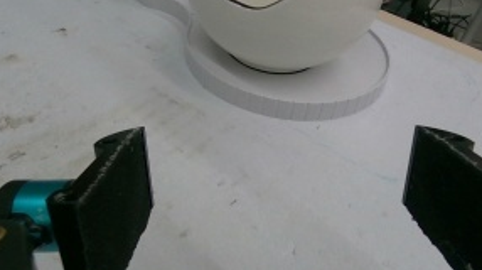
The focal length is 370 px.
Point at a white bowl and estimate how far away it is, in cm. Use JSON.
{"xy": [285, 16], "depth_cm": 20.6}
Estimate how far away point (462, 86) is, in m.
0.30
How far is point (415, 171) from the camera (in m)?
0.11
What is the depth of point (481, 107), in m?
0.29
